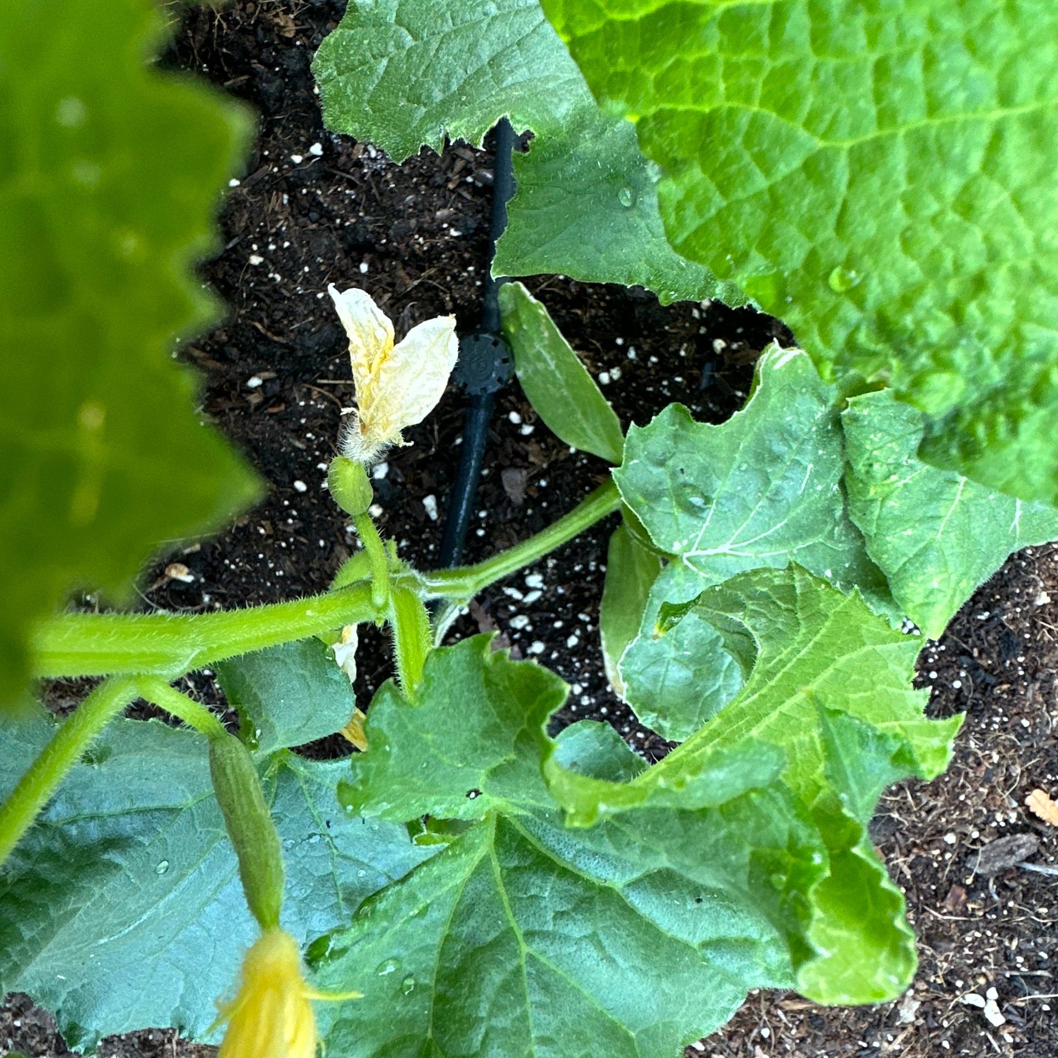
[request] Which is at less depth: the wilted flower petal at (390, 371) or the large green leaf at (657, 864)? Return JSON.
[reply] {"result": "large green leaf"}
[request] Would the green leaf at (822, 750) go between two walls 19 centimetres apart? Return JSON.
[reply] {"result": true}
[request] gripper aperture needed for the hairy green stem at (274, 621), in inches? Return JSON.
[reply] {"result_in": 0.3}
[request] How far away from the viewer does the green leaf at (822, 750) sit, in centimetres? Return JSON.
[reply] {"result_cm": 31.3}
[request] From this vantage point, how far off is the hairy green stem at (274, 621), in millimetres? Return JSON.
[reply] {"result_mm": 334}
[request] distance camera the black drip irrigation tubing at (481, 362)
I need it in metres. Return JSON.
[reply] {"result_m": 0.477}
